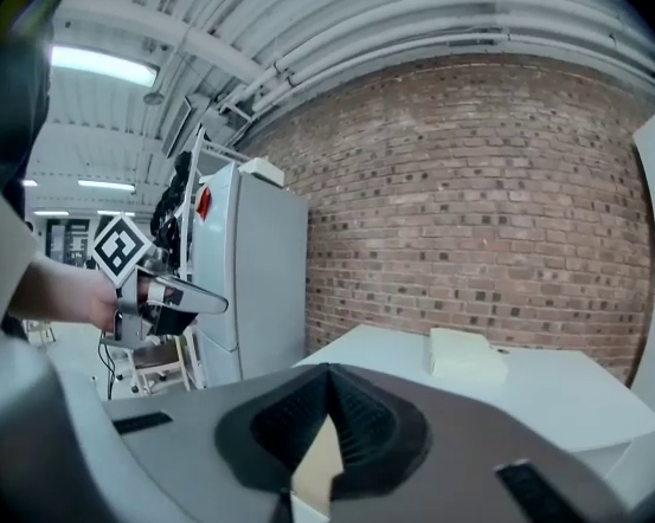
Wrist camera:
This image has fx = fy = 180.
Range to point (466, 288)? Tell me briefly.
I'd say 27.6 inches.
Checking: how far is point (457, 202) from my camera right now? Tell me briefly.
It's 28.8 inches away.
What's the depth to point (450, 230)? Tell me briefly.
Looks like 29.6 inches.
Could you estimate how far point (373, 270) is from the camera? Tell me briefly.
I'd estimate 38.0 inches.
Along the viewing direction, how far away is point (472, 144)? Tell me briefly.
Its depth is about 26.6 inches.
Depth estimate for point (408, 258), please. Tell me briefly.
That's 34.0 inches.
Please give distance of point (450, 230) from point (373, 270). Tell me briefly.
Looks like 17.6 inches.
